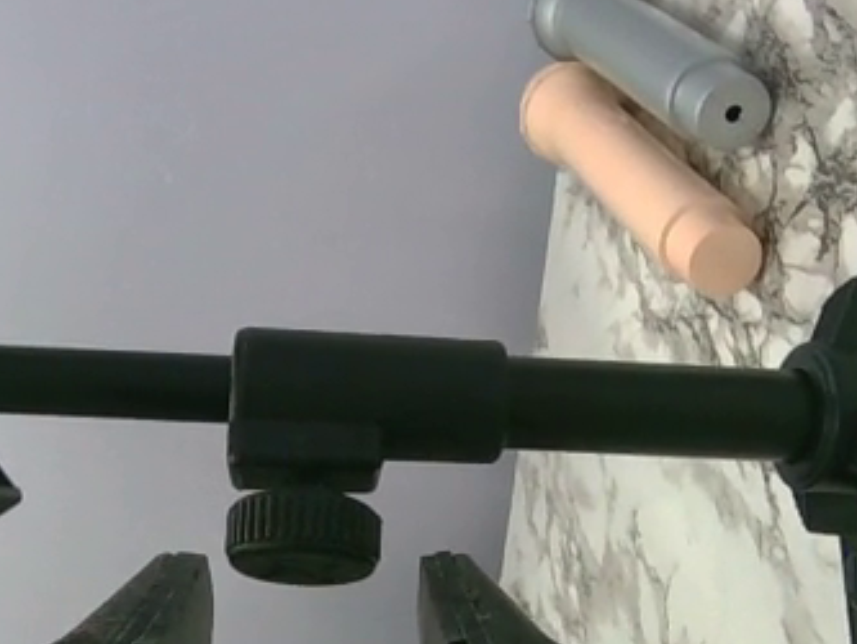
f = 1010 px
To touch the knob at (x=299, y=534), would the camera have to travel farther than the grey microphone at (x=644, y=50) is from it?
no
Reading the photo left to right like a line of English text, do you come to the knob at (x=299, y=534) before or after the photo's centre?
before
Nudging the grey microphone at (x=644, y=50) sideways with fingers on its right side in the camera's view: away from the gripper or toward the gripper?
toward the gripper
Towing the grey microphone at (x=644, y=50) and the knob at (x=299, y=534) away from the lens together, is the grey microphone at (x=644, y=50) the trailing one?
no
